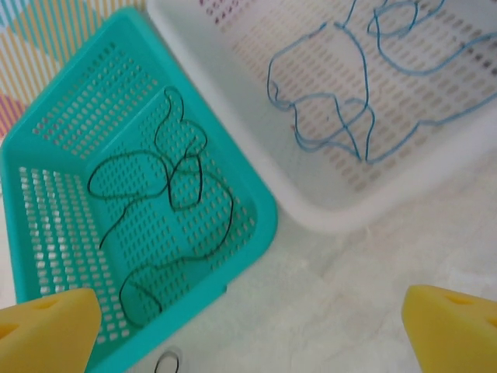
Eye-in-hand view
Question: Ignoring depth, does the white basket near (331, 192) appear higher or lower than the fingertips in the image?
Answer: Higher.

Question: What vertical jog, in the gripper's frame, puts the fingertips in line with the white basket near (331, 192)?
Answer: Down 2.3 inches.

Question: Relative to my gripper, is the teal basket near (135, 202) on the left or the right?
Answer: Left.

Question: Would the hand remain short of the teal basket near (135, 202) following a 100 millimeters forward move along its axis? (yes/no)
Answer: Yes.

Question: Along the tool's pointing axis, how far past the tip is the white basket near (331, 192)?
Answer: Approx. 7.4 inches.

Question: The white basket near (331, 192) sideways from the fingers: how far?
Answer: Right 3.1 inches.

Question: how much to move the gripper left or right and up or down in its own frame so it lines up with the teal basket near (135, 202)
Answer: Left 5.7 inches and down 4.8 inches.

